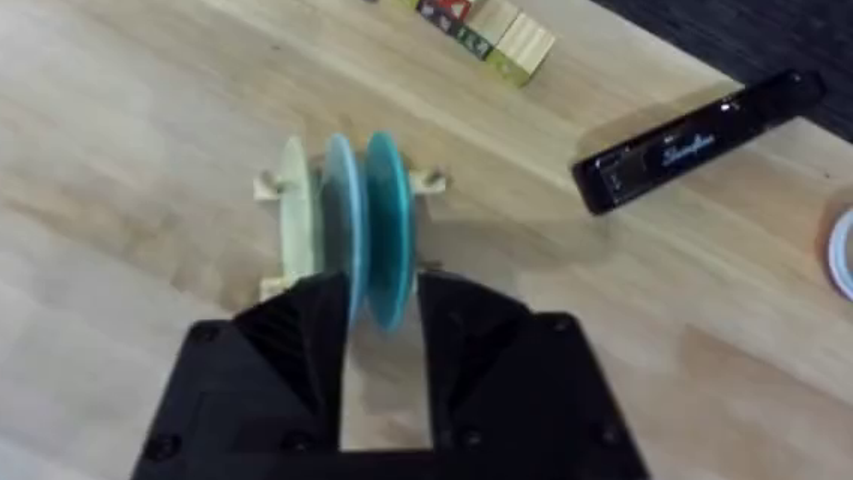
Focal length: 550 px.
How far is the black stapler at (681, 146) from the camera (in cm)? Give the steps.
Real size ≈ 17.9 cm
Edges: (580, 192), (823, 84)
Apparent size = √((823 - 580)² + (192 - 84)²) = 266 px
Depth = focal length · real size / apparent size = 550 · 17.9 / 266 = 37.0 cm
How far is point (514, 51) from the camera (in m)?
0.359
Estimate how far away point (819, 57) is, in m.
1.372
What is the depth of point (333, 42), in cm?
37.8
